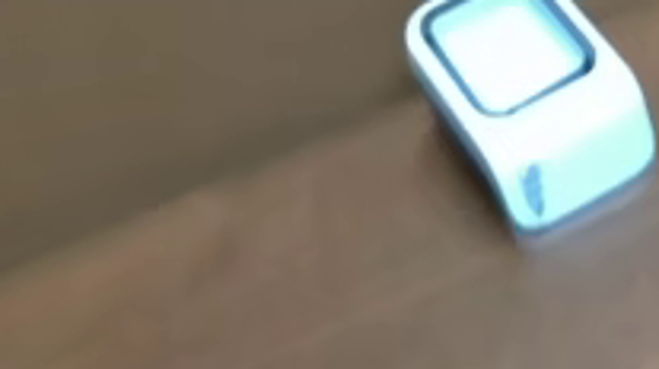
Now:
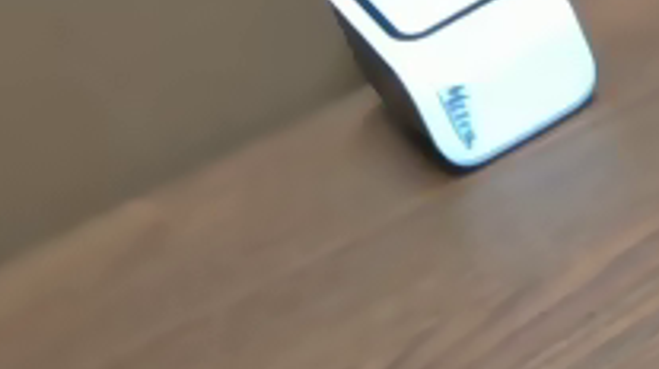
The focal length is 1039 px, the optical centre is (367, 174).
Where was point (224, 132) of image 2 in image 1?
[281, 126]
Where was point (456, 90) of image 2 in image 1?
[533, 167]
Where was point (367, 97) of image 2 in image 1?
[424, 112]
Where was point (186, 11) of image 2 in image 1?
[256, 22]
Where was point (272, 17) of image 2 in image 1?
[338, 27]
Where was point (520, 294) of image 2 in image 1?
out of view
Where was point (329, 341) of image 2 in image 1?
out of view
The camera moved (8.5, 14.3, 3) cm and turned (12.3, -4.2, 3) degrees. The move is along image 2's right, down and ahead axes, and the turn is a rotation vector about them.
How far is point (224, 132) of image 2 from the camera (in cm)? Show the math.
Match in image 1: (281, 126)
Lens distortion: small
With the camera's turn undone = (281, 126) rotated by (-12.3, 4.2, -3) degrees = (360, 353)
Shift in y = 353 - 132 = 221 px
Pixels from centre = 353 - 174 = 179 px
Depth = (focal length · move down - pixels from centre · move ahead) / shift = (1039 · 14.3 - 179 · 3) / 221 = (14857.7 - 537) / 221 = 14320.7 / 221 = 64.8 cm
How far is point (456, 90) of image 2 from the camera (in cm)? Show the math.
Match in image 1: (533, 167)
Lens distortion: small
With the camera's turn undone = (533, 167) rotated by (-12.3, 4.2, -3) degrees = (622, 384)
Shift in y = 384 - 90 = 294 px
Pixels from centre = 384 - 174 = 210 px
Depth = (focal length · move down - pixels from centre · move ahead) / shift = (1039 · 14.3 - 210 · 3) / 294 = (14857.7 - 630) / 294 = 14227.7 / 294 = 48.4 cm
